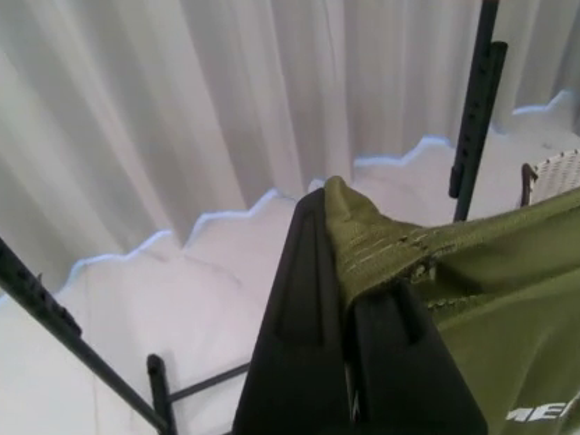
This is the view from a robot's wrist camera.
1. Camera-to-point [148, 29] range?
1048 mm.
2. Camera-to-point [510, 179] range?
1469 mm.
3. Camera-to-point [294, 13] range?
1113 mm.
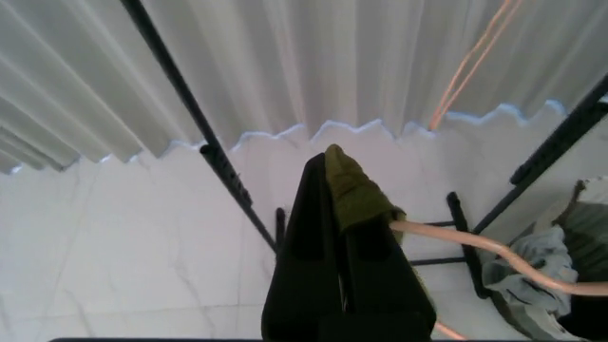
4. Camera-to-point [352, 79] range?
1236 mm.
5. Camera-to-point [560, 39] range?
1121 mm.
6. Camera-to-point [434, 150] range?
1400 mm.
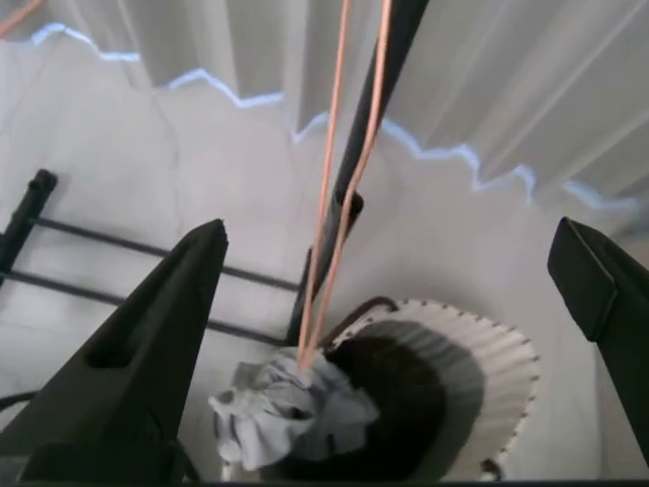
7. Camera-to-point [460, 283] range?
1219 mm.
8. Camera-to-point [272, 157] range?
1273 mm.
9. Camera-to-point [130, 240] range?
1151 mm.
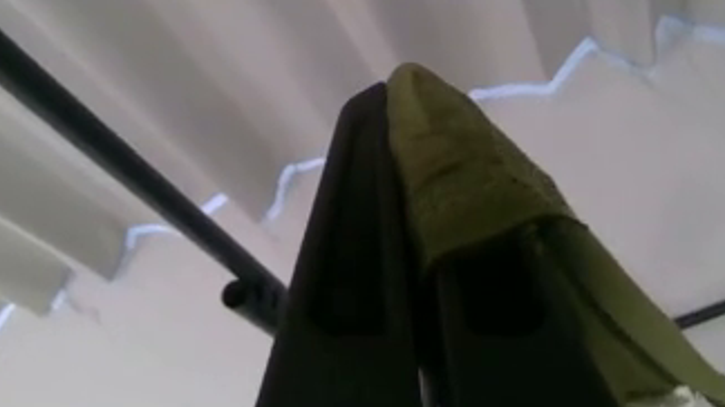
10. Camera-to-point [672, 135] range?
1311 mm.
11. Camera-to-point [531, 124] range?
1416 mm.
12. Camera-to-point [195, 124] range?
1310 mm.
